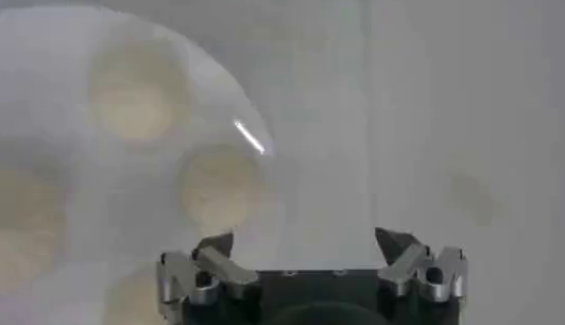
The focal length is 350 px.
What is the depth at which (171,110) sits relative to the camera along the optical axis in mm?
324

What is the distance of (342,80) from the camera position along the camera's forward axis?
499mm

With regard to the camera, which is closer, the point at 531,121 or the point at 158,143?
the point at 158,143

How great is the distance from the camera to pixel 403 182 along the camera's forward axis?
0.483 m

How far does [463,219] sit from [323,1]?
347 millimetres

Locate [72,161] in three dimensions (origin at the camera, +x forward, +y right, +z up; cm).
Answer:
(27.3, -16.5, 0.0)

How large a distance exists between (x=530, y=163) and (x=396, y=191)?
17.2 cm

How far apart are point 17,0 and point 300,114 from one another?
0.956 ft

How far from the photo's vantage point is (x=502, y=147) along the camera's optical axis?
381 mm

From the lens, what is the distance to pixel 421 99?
1.533 ft

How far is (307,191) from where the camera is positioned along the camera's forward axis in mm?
433

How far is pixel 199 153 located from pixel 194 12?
0.149 meters

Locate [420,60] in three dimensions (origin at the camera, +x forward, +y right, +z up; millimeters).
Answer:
(472, 191, 142)

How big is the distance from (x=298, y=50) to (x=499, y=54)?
0.784ft

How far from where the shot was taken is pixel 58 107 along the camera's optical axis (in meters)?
0.268

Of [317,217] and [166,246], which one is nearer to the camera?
[166,246]

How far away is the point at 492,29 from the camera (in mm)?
401

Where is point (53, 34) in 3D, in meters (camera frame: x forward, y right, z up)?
(0.258, -0.171, 0.096)

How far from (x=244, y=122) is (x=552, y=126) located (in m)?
0.317

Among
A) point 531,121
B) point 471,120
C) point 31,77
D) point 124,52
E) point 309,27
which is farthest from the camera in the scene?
point 309,27

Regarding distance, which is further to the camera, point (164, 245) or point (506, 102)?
point (506, 102)

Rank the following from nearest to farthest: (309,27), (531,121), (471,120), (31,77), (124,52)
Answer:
1. (31,77)
2. (124,52)
3. (531,121)
4. (471,120)
5. (309,27)

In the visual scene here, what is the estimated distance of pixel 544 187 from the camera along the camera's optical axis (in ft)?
1.136
